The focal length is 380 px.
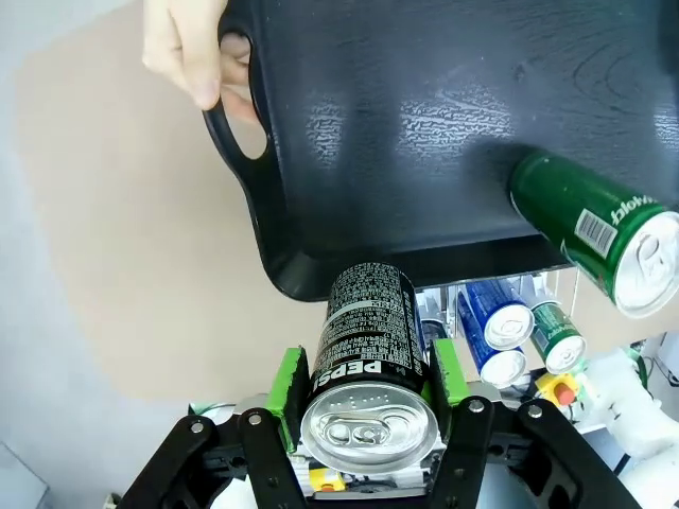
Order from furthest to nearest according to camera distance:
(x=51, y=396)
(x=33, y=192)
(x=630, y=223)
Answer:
(x=51, y=396) > (x=33, y=192) > (x=630, y=223)

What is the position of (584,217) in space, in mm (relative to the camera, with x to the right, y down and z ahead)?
(116, -20, 156)

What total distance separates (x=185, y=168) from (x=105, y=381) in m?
2.043

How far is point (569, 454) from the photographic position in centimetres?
7.8

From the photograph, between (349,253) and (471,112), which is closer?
(471,112)

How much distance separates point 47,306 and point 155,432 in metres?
1.003

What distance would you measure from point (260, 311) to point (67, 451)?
10.411 feet

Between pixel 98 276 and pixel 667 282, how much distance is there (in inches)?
24.63

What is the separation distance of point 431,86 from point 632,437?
74.0cm

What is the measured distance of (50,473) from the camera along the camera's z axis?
255.9 cm

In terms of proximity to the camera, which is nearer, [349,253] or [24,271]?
[349,253]

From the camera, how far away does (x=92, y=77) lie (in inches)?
14.65

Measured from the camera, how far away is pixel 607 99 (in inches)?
8.16

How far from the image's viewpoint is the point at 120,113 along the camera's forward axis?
0.394 m

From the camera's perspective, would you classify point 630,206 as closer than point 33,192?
Yes

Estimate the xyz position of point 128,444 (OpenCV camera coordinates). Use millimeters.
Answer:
(-1430, 1266, 2131)

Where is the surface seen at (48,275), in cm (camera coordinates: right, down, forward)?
(-149.9, 8.3, 158.3)

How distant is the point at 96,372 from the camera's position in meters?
1.852

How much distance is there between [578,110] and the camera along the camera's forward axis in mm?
213

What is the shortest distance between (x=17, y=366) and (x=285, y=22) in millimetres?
2928

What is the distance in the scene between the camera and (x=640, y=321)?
50.6 cm

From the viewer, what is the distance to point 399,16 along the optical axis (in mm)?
196

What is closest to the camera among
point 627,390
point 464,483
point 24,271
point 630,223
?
point 464,483
